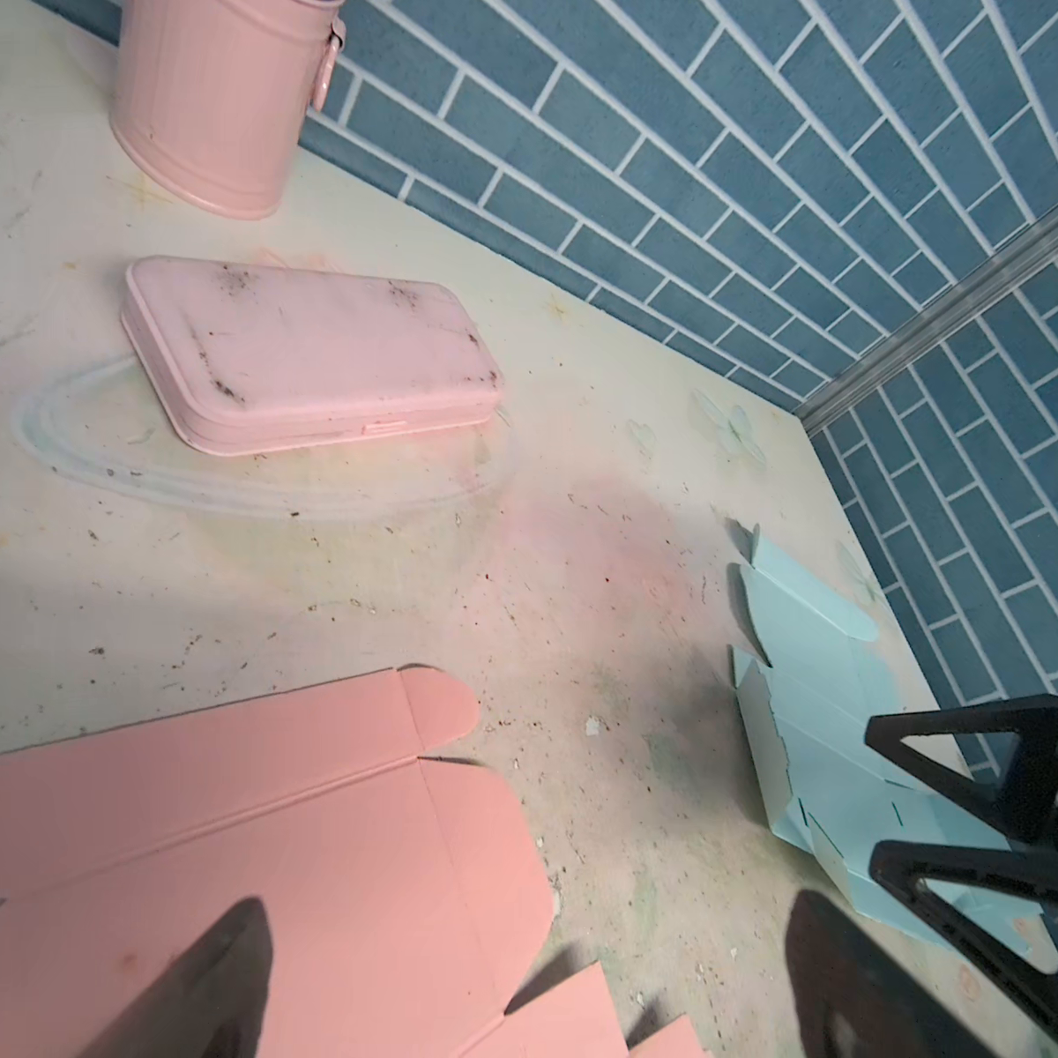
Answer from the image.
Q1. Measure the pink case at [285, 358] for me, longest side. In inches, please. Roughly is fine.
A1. 8

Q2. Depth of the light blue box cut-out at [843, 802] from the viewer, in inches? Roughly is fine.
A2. 18

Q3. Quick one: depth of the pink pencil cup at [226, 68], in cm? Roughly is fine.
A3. 30

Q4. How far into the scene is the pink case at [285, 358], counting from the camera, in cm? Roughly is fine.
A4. 29

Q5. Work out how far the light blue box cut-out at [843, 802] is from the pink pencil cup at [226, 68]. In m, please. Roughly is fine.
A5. 0.58

